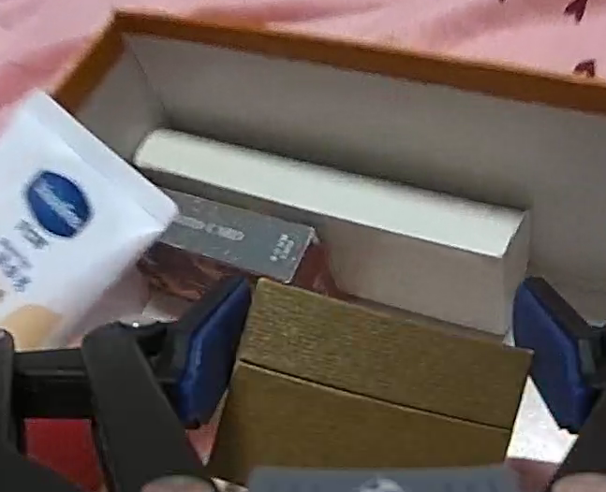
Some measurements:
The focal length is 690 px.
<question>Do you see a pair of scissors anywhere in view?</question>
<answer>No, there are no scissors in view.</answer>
<question>What's the distance to the dark printed packet at x=237, y=254 from the camera position, in inches? Leave out the unit.</question>
<answer>9.9</answer>
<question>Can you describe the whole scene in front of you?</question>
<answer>My gripper's dark jaws with blue pads are on either side of a gold-brown box. Behind it, a larger open box with an orange-brown rim holds a long white carton and a dark printed packet, with a white tube at the left. Pink fabric with small dark red marks lies beyond the box.</answer>
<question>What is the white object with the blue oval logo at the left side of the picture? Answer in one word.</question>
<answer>Tube</answer>
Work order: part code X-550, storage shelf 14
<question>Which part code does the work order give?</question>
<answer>The work order gives part code X-550.</answer>
